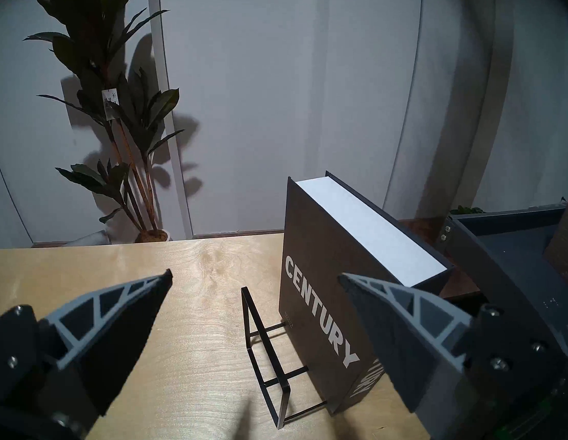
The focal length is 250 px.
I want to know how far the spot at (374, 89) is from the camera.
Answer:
It's roughly 49.0 inches from the lens.
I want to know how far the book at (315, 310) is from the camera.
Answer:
It's roughly 10.2 inches from the lens.
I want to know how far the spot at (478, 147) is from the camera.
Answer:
It's roughly 66.2 inches from the lens.
